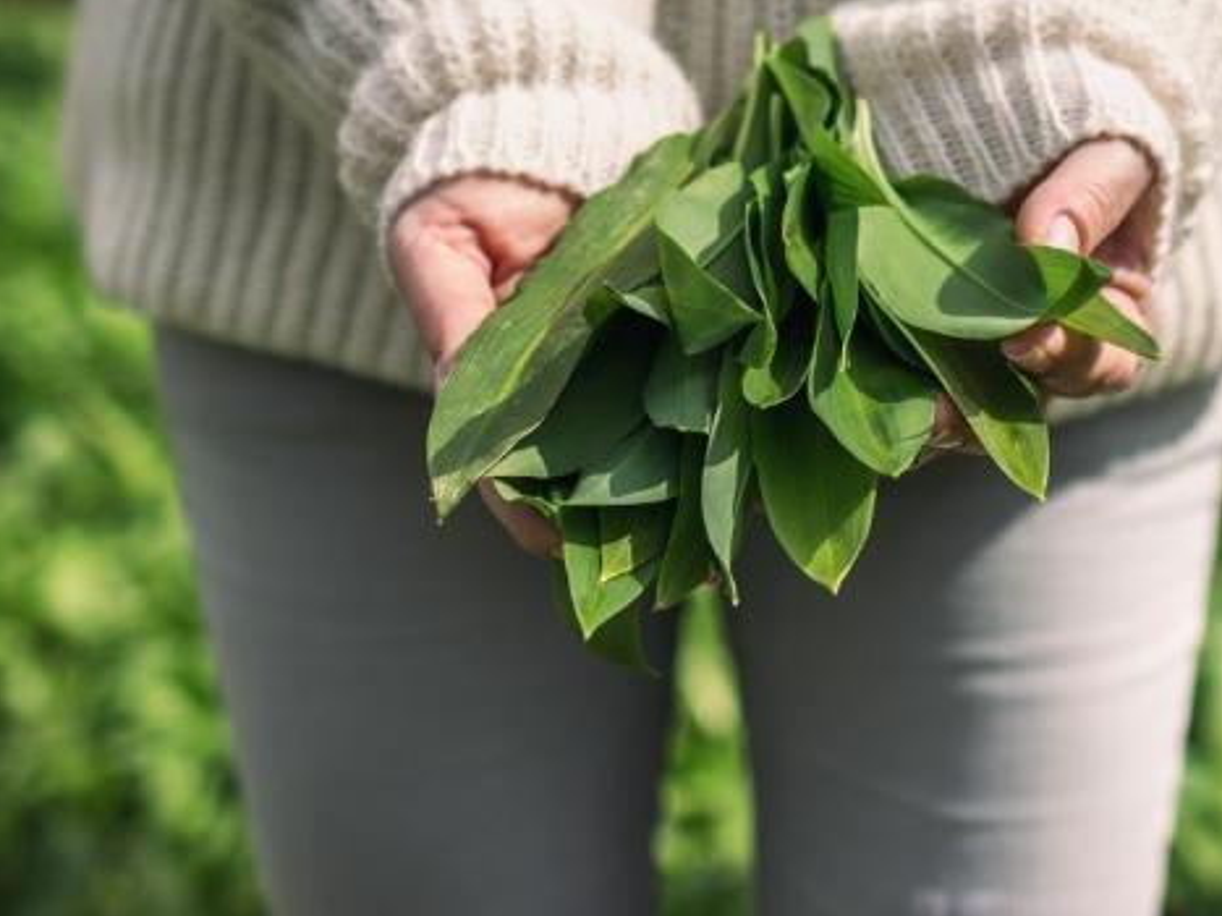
**Depth of the spot at column 291, row 574 from the viewer? Report lengths in millimetres.**
Close to 988 millimetres.

**Tell me how far into the scene the sweater cuff at column 1003, row 103 sits, measured from the camera. Report lengths in millimetres.**
872 millimetres.

**How far does the camera sit from the bunch of green leaves? Report lengths in millimetres.**
Depth: 846 millimetres.

**Which is nearer in depth, the green leaf at column 542, row 328 or the spot at column 1139, row 673?**
It's the green leaf at column 542, row 328.

**Please report the distance between the lens and the spot at column 524, row 22. Report lengths in millimetres.**
Close to 886 millimetres.

**Give me the depth of the spot at column 1034, row 707. Report lengths in millimetres.**
952 millimetres from the camera.

